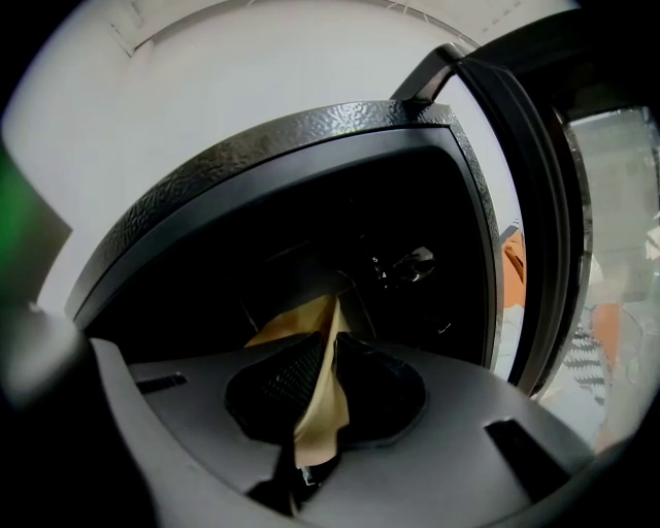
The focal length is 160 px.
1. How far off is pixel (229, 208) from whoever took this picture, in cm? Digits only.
5.3
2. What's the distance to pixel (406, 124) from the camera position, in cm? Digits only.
6.2
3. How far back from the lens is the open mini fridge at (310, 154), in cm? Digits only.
5.6
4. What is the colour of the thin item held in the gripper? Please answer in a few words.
Yellowish tan
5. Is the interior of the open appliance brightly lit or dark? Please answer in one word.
Dark
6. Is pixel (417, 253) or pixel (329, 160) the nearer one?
pixel (329, 160)
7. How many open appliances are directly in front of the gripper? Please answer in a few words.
One appliance
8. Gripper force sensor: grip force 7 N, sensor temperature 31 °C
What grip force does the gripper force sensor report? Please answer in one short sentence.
The reported grip force is 7 N.
